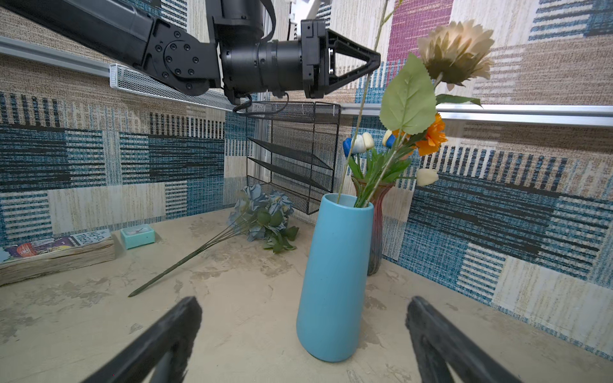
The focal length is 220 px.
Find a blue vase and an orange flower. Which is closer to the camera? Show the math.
Blue vase: pixel (337, 265), depth ≈ 27.9 cm
Orange flower: pixel (428, 145), depth ≈ 31.0 cm
Compare the depths: 27.9 < 31.0
Closer: blue vase
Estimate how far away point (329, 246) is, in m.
0.280
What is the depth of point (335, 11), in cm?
66.0
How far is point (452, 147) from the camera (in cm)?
52.0
